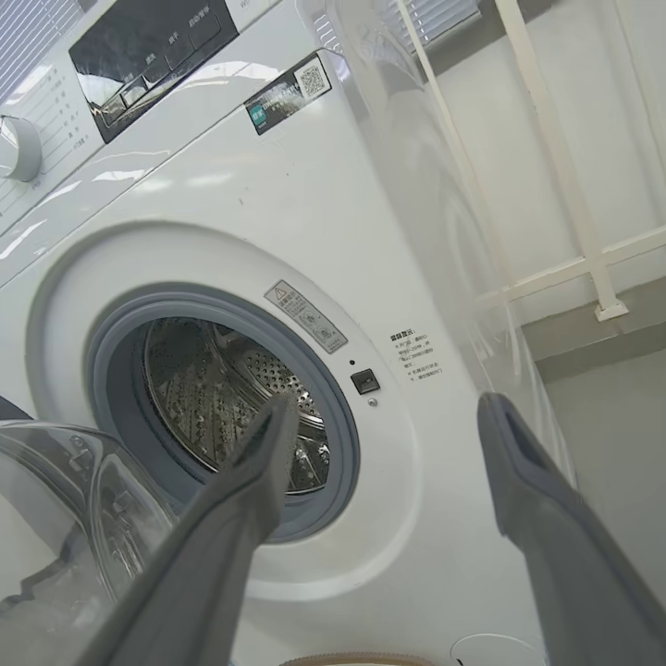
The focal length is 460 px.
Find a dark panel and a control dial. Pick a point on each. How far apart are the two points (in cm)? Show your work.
Dark panel: pixel (152, 42), depth ≈ 33.9 cm
Control dial: pixel (15, 149), depth ≈ 38.8 cm
Difference across the image ≈ 15.6 cm
Depth difference = 38.8 − 33.9 = 4.9 cm
Straight-line distance = √(difference across the image² + depth difference²) = √(15.6² + 4.9²) = 16.4 cm
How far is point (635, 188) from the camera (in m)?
0.987
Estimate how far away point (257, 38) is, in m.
0.314
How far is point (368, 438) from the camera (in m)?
0.435
